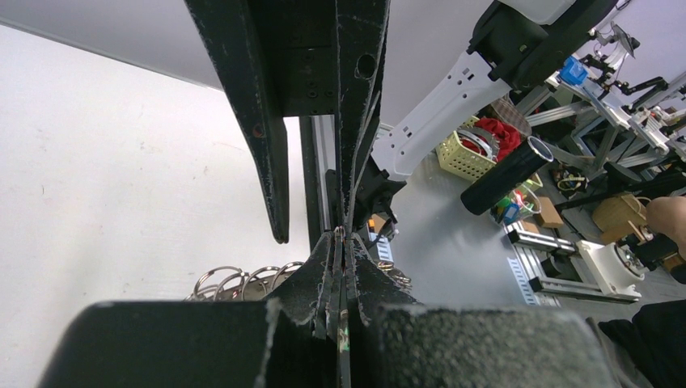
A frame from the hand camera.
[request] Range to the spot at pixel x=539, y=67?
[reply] That's 400 mm.
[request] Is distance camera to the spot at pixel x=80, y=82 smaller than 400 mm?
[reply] no
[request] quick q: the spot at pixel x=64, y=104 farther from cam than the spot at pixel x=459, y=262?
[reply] no
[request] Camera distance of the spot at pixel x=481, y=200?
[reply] Roughly 818 mm from the viewpoint.
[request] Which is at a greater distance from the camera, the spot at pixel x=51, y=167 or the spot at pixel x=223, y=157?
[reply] The farther one is the spot at pixel x=223, y=157.
